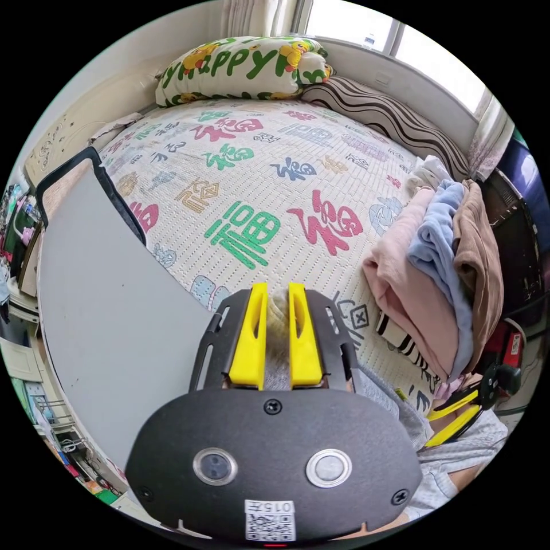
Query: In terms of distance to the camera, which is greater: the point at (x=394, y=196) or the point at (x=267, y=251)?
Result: point at (x=394, y=196)
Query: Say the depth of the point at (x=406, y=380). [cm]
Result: 20.3
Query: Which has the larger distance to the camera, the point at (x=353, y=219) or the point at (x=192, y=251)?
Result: point at (x=353, y=219)
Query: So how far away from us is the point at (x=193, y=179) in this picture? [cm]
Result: 28.5
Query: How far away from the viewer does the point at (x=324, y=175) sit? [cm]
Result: 32.3
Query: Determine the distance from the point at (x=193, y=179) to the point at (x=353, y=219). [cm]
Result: 35.6
